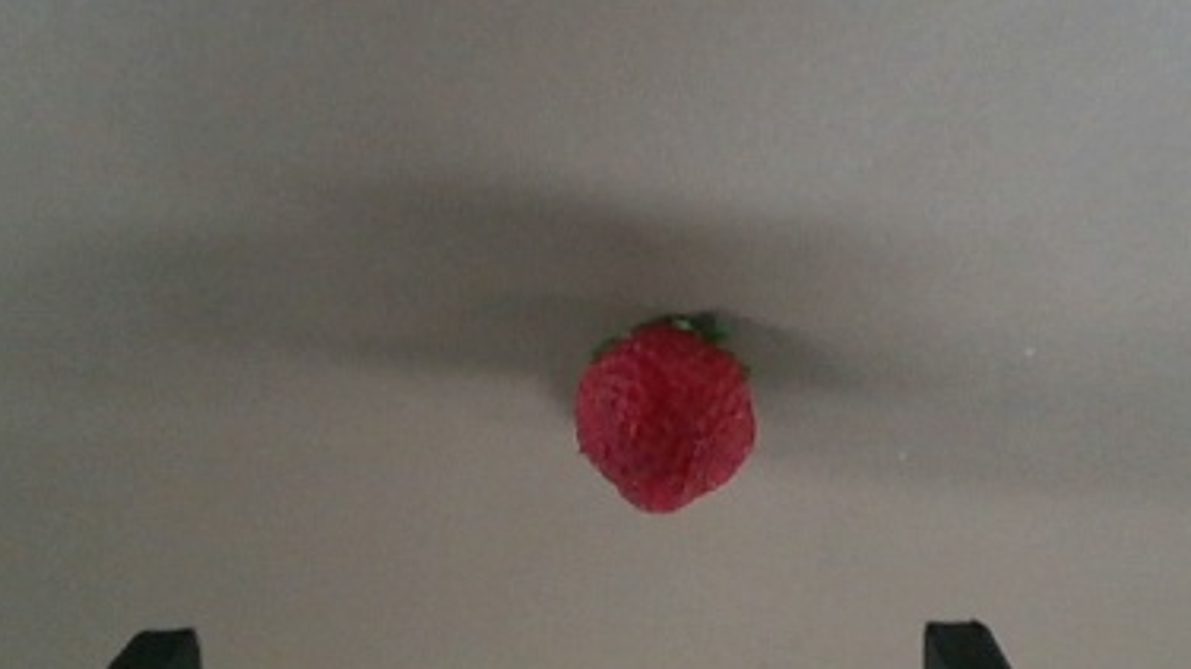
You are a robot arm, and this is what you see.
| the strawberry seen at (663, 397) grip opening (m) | 0.03 |
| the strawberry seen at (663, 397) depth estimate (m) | 0.21 |
